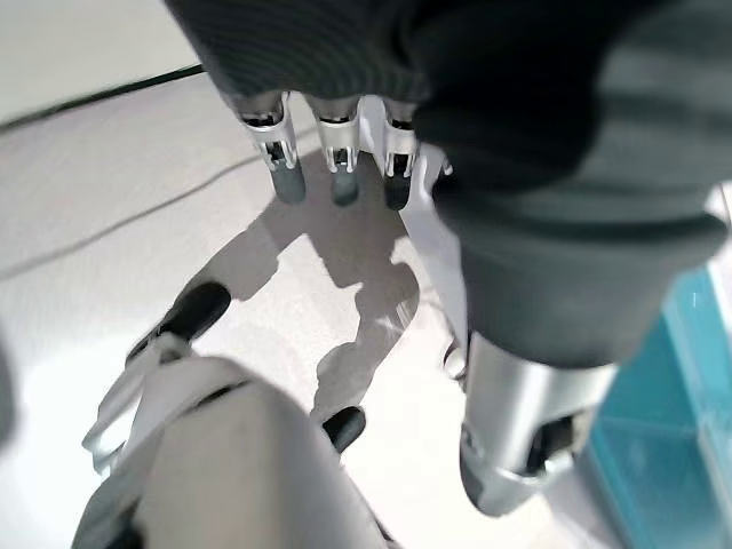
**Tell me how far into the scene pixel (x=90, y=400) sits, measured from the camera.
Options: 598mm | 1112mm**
598mm

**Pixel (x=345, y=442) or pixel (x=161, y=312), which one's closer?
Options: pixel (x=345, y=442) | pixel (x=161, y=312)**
pixel (x=161, y=312)

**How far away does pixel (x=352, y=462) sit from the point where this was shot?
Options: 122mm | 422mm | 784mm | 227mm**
784mm

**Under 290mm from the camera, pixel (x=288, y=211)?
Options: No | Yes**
No

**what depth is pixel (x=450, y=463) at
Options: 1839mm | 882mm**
882mm

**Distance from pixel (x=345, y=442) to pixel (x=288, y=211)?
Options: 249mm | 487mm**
487mm

